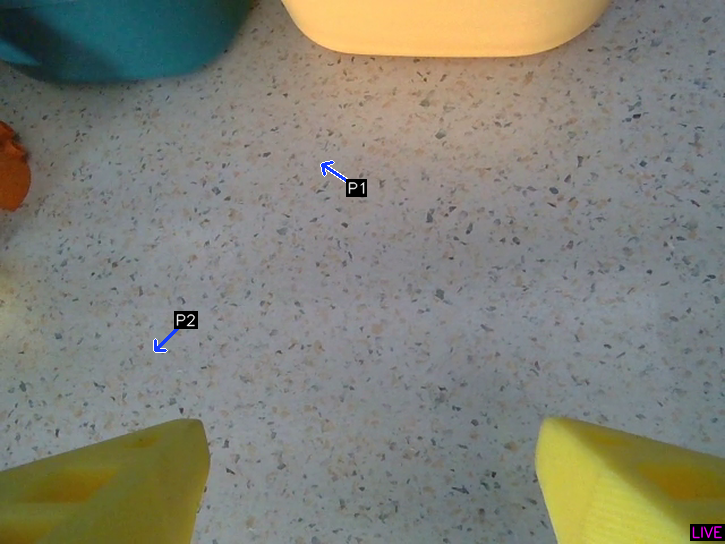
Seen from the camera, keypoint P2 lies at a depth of 188 mm.
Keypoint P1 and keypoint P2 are 107 mm apart.
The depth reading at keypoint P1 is 193 mm.
